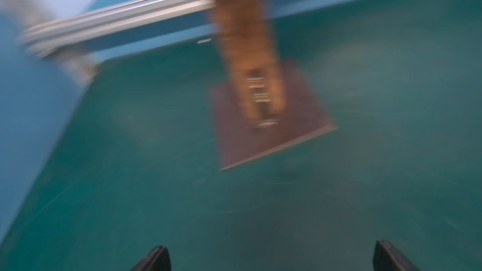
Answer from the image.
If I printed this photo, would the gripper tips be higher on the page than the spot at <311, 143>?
No.

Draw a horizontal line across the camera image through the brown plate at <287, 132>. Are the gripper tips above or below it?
In the camera image, the gripper tips are below the brown plate at <287, 132>.

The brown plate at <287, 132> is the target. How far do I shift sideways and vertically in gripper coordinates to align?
Move the gripper 2.2 centimeters right and 4.6 centimeters down.

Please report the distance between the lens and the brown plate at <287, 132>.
I'd estimate 26.8 centimeters.

